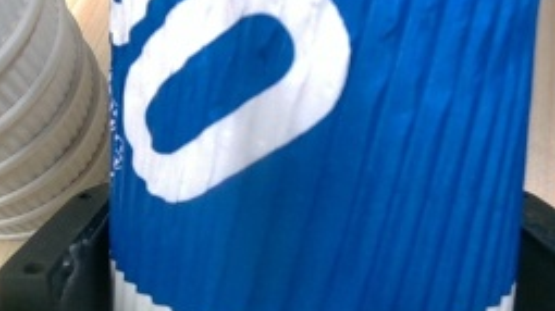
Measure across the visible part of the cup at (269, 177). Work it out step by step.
Actual size ≈ 5.2 cm
Opposite edges: (113, 176), (520, 179)
Size in pixels = √((520 − 113)² + (179 − 176)²) = 407 px
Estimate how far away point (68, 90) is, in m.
0.141
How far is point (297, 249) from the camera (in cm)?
5.1
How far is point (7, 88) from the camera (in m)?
0.116
